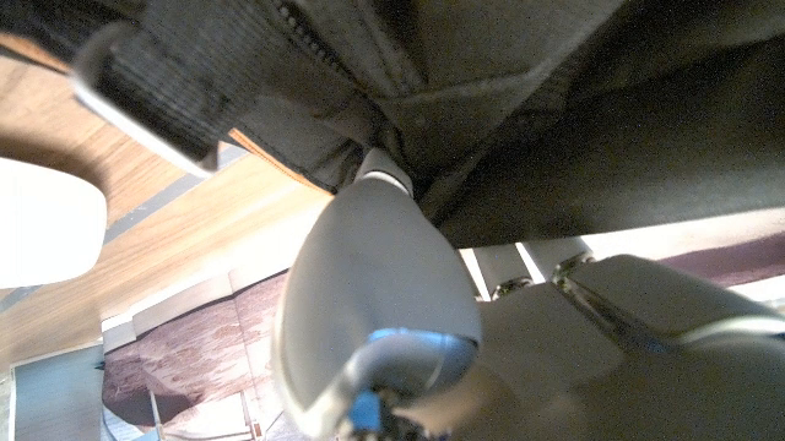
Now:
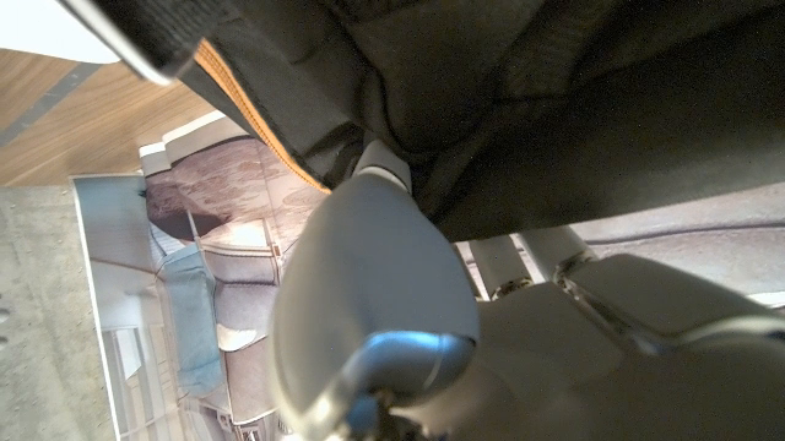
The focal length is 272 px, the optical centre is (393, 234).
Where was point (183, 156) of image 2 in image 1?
[151, 327]
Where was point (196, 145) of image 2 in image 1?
[168, 314]
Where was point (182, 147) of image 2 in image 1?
[151, 317]
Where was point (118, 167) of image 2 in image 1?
[74, 341]
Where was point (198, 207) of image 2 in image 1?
[163, 387]
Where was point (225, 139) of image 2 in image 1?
[200, 304]
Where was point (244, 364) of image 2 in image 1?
out of view
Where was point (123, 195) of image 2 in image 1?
[75, 374]
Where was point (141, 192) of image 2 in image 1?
[99, 365]
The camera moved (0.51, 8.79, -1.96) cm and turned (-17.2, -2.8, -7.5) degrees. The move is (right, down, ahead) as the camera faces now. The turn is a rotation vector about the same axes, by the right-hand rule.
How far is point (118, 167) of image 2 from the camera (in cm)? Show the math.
In image 1: (74, 341)
Lens distortion: small, but non-square pixels can throw off triangulation
Estimated depth: about 66.6 cm
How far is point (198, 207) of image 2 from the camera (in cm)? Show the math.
In image 1: (163, 387)
Lens distortion: small, but non-square pixels can throw off triangulation
Estimated depth: about 55.2 cm
